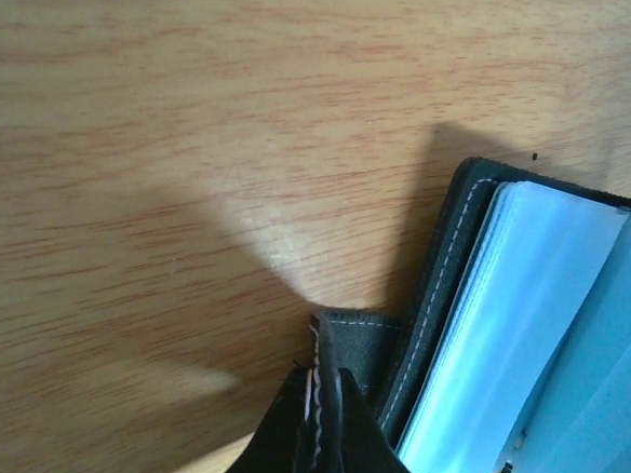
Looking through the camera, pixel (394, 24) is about 78 millimeters away.
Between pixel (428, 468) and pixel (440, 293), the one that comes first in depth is pixel (440, 293).
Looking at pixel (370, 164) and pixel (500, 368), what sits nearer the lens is pixel (370, 164).
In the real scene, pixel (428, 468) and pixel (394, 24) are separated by 110 millimeters, point to point.
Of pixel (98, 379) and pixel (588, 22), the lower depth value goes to pixel (98, 379).
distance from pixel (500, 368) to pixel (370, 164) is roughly 67 millimeters
